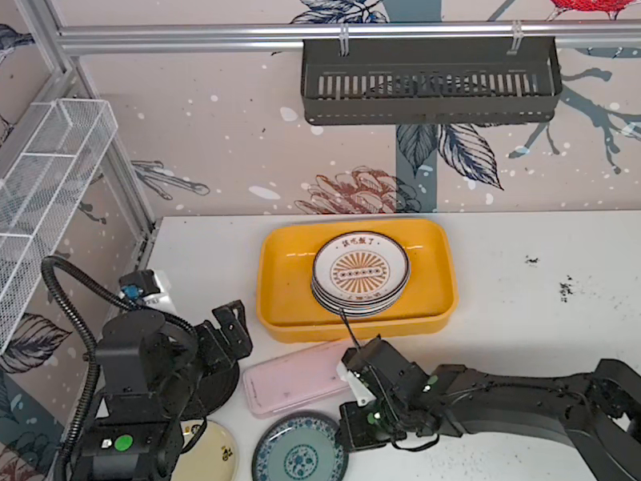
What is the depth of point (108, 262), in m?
1.17
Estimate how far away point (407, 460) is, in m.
0.89
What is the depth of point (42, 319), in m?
0.94
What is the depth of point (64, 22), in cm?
93.4
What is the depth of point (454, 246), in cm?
117.9
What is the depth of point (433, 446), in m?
0.79
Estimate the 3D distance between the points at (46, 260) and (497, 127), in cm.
81.8
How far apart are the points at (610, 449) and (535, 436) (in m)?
0.09
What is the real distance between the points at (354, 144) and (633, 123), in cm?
53.4
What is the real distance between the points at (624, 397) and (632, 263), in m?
0.67
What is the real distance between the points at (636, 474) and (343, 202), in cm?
86.4
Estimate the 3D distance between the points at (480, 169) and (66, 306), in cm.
85.6
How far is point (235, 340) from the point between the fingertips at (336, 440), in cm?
29.5
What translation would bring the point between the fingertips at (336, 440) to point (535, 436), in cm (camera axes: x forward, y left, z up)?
-30.8, -23.2, 9.5
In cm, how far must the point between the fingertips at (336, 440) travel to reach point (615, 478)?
48.7
